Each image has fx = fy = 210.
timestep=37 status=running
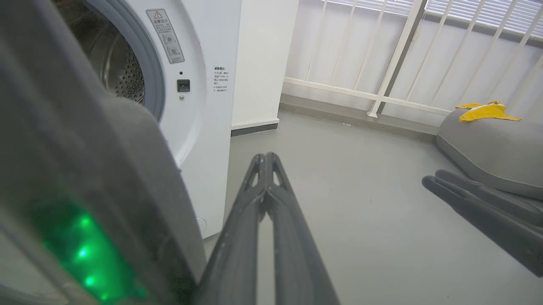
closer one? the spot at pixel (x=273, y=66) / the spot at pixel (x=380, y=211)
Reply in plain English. The spot at pixel (x=380, y=211) is nearer.
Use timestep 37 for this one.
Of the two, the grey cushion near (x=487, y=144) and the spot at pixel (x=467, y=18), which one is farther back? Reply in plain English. That's the spot at pixel (x=467, y=18).
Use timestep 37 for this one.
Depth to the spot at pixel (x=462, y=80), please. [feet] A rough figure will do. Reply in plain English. Roughly 5 ft.
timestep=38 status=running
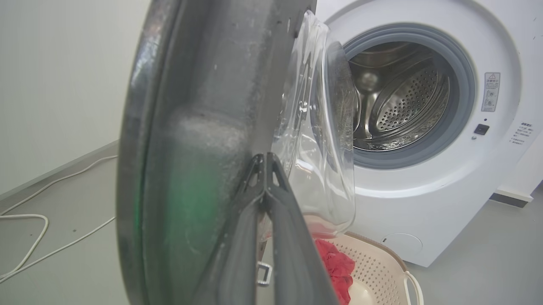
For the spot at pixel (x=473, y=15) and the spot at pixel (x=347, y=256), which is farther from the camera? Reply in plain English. The spot at pixel (x=347, y=256) sits farther back.
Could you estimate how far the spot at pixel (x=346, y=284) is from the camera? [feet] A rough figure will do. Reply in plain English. Depth: 2 ft.
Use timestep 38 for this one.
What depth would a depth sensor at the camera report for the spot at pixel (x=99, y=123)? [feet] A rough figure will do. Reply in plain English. Somewhere near 3 ft.
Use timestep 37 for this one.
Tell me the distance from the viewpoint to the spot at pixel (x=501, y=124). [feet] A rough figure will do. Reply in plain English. Around 3 ft.
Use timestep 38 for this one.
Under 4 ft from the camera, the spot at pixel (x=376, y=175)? yes
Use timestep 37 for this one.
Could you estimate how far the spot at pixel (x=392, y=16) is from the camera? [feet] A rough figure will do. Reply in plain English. Its depth is about 5 ft.
